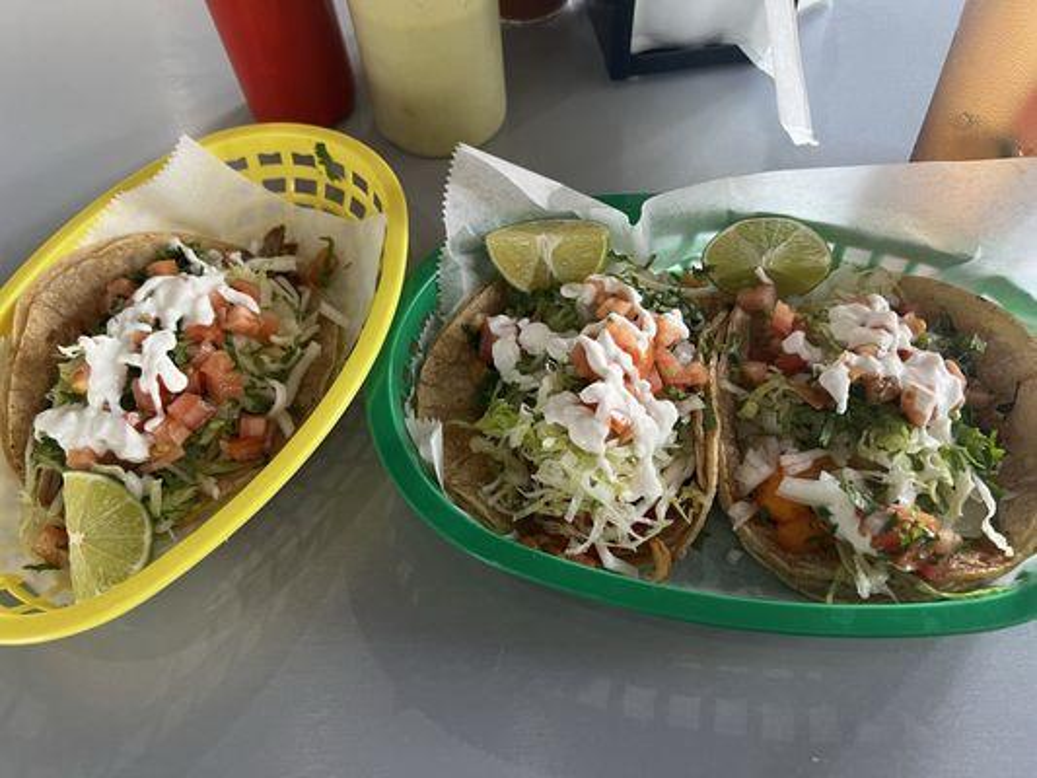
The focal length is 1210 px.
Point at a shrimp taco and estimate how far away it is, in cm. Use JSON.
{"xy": [582, 417], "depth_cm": 44.0}
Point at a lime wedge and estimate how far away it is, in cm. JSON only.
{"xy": [104, 533], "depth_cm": 44.4}
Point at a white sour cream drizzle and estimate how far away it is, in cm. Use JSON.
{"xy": [148, 358], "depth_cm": 45.9}
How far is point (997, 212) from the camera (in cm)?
46.4
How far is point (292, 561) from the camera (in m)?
0.47
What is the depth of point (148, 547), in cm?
44.7
